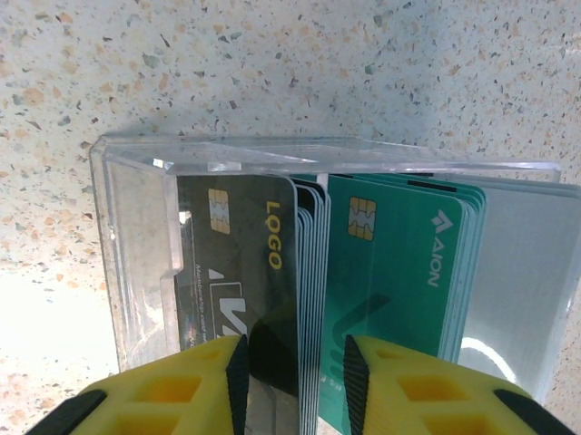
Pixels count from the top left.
Q: Of the surface at (115, 399) and the surface at (556, 195), which is a longer way from the camera?
A: The surface at (556, 195) is the farther one.
Q: Please estimate how far the surface at (112, 79) lies from the surface at (359, 244).
A: Close to 85 mm.
Q: Can you tell if the surface at (112, 79) is closer to the camera than the surface at (460, 236)?
A: No.
